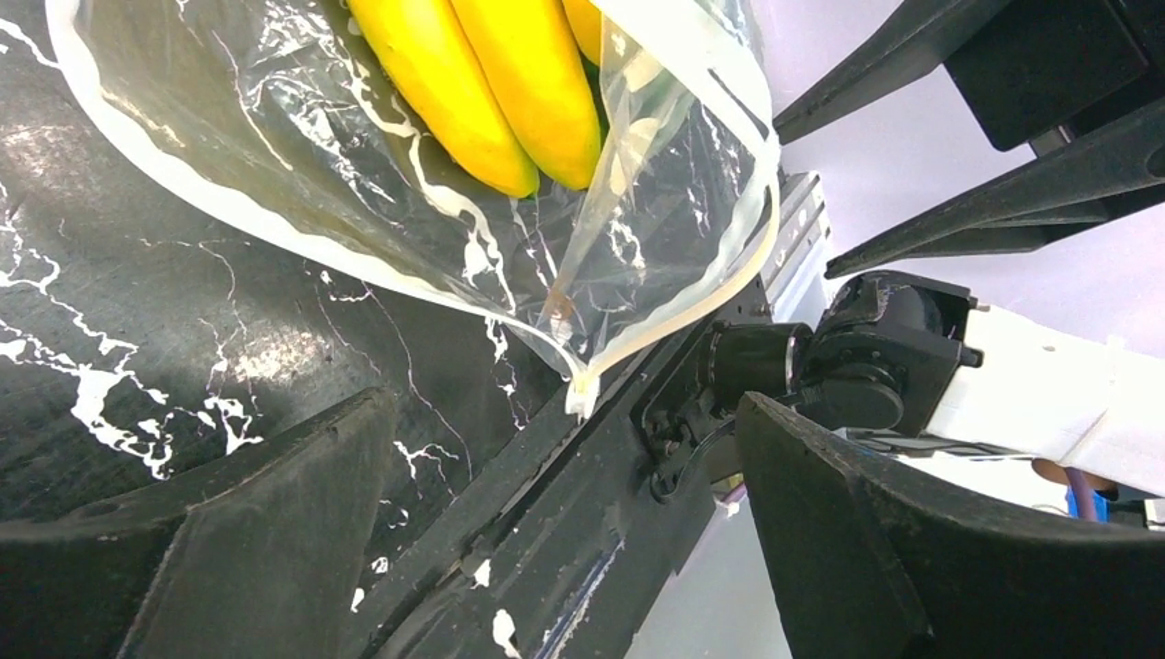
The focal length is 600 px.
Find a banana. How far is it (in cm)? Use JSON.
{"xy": [410, 28], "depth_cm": 20.1}
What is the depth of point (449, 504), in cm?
24.5
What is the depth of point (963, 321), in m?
0.314
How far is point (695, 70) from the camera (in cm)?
11.4
